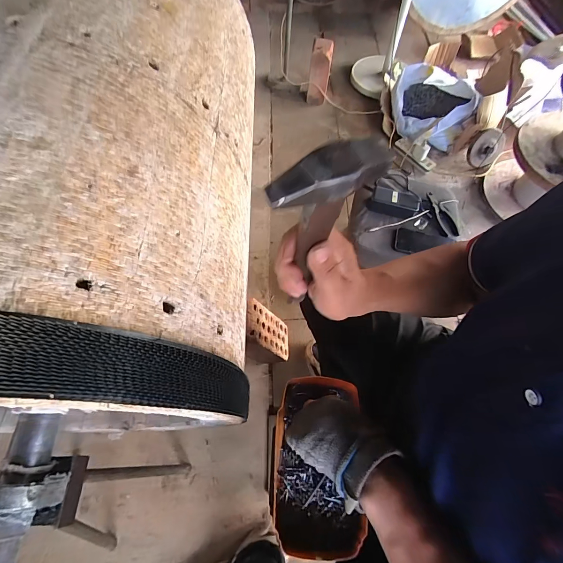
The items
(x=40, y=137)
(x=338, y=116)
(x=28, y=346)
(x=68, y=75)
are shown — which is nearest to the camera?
(x=28, y=346)

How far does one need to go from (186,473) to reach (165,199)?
69.3cm

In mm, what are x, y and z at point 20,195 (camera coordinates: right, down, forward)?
(-256, -84, 303)

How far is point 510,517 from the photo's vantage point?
0.746ft

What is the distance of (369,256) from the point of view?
0.851 meters

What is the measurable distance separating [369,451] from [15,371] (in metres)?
0.346

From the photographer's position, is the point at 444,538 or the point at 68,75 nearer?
the point at 444,538

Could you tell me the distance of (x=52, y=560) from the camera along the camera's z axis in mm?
688

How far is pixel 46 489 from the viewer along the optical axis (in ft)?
1.338

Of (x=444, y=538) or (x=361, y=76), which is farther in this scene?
(x=361, y=76)

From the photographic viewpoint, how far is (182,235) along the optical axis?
0.400 metres

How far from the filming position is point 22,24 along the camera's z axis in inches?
16.37

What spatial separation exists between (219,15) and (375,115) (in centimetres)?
93.9

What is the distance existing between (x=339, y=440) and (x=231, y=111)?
0.595 meters

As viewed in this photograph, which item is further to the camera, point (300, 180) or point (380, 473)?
point (380, 473)

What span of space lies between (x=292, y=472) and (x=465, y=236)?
102.5cm

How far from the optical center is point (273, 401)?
34.61 inches

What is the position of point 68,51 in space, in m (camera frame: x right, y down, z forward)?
(-0.281, -0.304, 0.408)

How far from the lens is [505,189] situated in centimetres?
118.6

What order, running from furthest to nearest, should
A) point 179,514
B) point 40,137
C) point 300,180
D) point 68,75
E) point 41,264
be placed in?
point 179,514 > point 68,75 > point 40,137 > point 41,264 > point 300,180

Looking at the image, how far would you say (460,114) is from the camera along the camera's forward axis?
1204 mm

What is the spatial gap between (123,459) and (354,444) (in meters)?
0.623

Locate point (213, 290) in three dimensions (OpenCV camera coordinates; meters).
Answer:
(-0.093, 0.013, 0.423)
